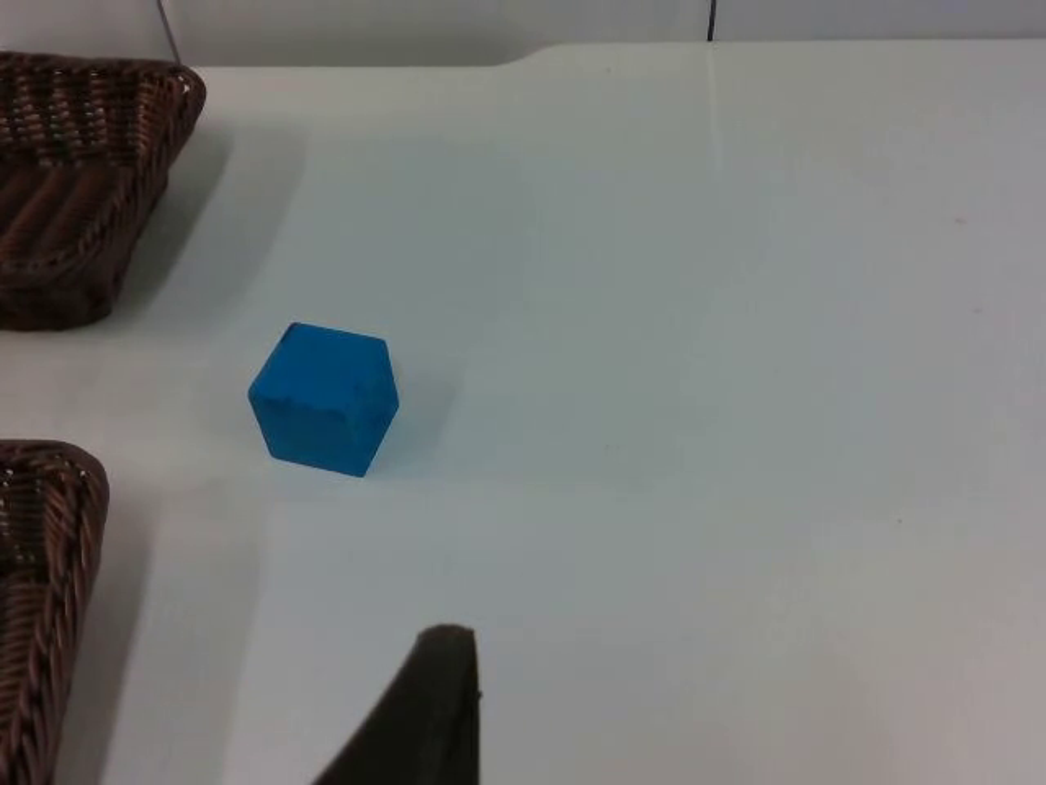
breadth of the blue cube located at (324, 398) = 72 millimeters.
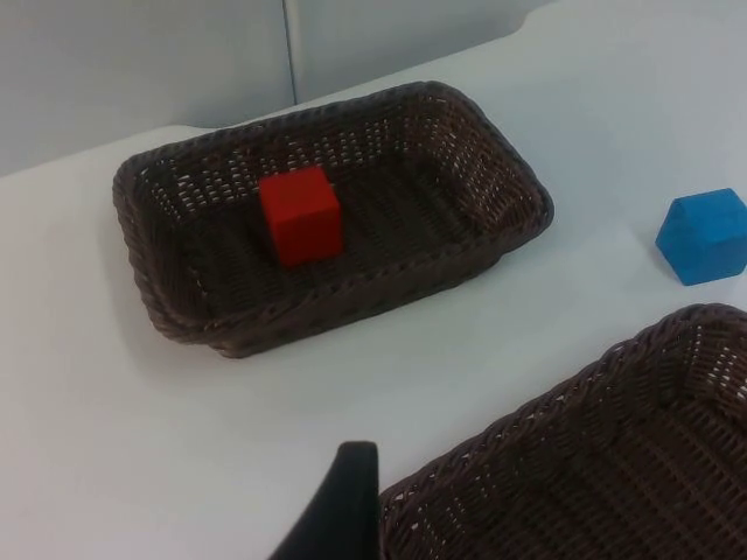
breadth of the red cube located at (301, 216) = 52 millimeters.
